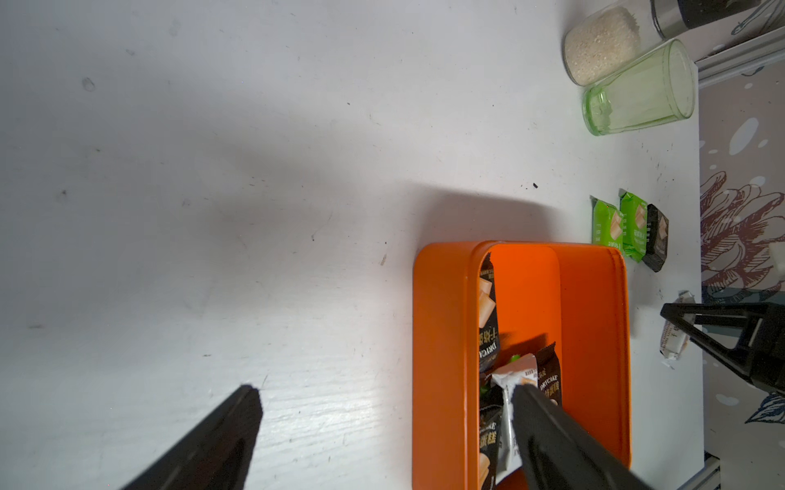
How far should you strafe to line up with the green packet near (633, 205)?
A. left: 319 mm
B. right: 319 mm
Answer: B
What advance is still needed to bring the fingertips level with the black cookie packet near (486, 293)?
A. 58 mm
B. 35 mm
C. 21 mm
D. 96 mm
Answer: D
The black cookie packet near (486, 293), left of the hand or right of it?
A. right
B. left
Answer: A
